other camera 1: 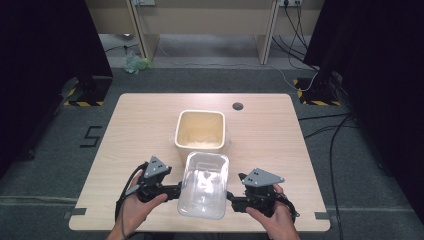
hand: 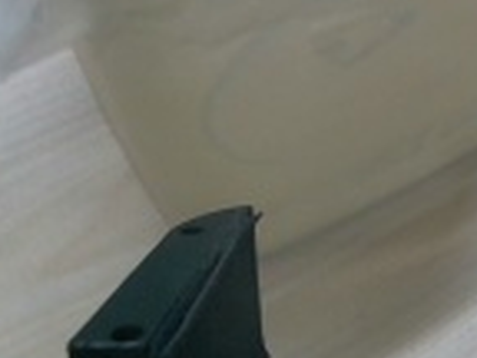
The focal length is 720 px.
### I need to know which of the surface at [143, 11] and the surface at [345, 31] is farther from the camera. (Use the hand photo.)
Probably the surface at [345, 31].

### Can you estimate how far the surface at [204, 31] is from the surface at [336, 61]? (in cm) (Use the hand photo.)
Estimated: 4.2cm.

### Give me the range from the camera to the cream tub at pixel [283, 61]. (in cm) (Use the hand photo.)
Depth: 18.4cm.

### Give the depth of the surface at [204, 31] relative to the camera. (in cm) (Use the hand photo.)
Roughly 16.6cm.

